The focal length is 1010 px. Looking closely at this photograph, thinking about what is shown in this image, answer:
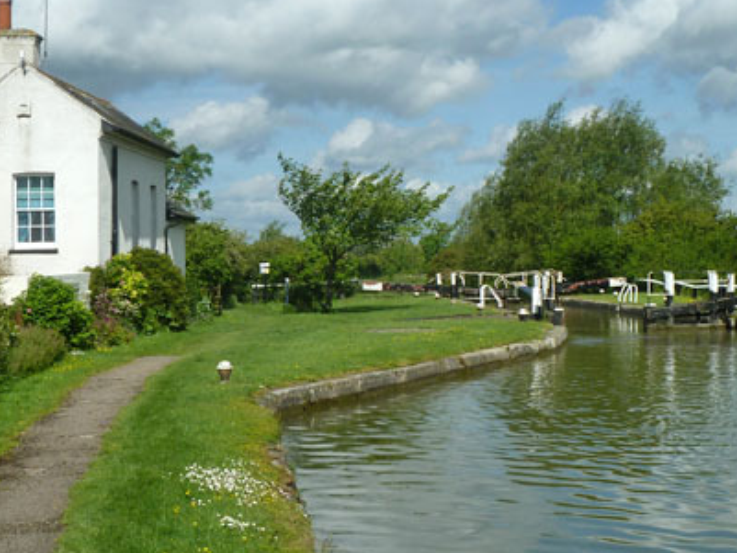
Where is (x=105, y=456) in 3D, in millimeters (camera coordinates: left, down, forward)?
(2946, 2019, 11315)

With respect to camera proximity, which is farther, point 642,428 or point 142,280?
point 142,280

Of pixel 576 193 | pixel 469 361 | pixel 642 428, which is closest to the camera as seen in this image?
pixel 642 428

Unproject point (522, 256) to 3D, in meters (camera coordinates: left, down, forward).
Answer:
(-10.31, -1.35, 67.37)

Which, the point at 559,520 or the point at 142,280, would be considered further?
the point at 142,280

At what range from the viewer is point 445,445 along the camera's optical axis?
44.8 feet

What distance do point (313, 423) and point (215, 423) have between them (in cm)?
269

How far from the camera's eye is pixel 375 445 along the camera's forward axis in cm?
1371

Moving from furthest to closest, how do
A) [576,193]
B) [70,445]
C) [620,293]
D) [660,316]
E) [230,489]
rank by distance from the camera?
[576,193]
[620,293]
[660,316]
[70,445]
[230,489]

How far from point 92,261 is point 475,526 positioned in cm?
1877

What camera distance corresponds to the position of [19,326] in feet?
67.5

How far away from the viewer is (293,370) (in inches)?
732

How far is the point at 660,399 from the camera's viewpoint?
18137 millimetres

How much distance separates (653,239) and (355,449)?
46178mm

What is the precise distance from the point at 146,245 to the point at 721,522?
78.6 ft

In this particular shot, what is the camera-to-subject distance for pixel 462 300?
170 feet

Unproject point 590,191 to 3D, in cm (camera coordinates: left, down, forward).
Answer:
(-1513, -575, 6857)

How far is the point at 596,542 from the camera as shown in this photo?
917 cm

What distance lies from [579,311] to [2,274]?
35.2 metres

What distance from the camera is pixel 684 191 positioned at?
71.2 metres

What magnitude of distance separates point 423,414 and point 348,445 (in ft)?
9.40

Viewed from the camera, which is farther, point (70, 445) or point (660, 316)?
point (660, 316)

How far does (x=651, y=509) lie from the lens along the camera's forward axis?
1031cm
